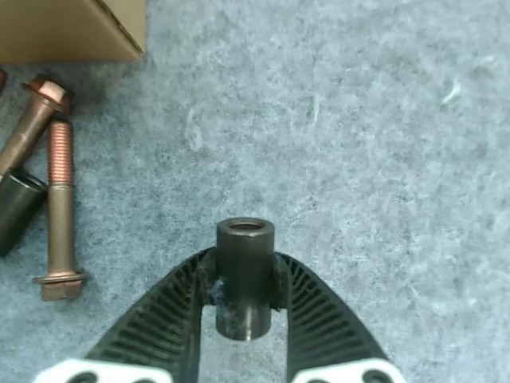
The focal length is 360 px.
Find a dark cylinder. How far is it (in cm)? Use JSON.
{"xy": [245, 239], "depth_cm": 10.9}
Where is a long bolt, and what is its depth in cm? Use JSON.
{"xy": [62, 283], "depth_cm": 14.5}
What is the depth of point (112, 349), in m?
0.080
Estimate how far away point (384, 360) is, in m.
0.078
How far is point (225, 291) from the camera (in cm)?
11.2
